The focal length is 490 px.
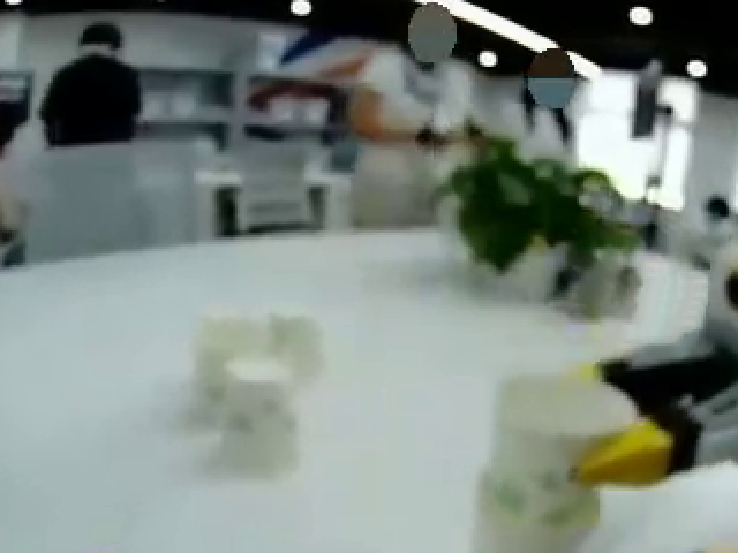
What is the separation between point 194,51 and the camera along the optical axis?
4842 mm

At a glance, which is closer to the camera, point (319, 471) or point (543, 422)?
point (543, 422)

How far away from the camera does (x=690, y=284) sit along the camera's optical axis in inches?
54.32

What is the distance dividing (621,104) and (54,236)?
20.834 ft

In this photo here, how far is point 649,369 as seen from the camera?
25.5 cm

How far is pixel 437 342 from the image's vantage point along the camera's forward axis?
673 millimetres

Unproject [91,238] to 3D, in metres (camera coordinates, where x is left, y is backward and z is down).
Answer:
(0.651, -1.028, -0.112)

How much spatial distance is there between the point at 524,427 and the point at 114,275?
88.4 centimetres

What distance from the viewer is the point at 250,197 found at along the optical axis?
2980 mm

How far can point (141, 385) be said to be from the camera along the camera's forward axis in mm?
483

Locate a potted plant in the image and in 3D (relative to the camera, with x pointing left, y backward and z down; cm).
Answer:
(538, 210), at (-29.2, -82.0, -12.1)

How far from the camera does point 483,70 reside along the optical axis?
20.604 ft

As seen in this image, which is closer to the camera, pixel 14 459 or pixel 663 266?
pixel 14 459

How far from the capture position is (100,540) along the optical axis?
26.8 centimetres

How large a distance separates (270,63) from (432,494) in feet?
18.89

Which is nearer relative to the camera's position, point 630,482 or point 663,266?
point 630,482

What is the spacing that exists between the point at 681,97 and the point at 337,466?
251.22 inches

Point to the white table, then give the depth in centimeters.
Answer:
(42, 413), 40.5 centimeters

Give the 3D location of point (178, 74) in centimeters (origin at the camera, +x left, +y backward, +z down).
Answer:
(204.4, -475.5, -225.0)
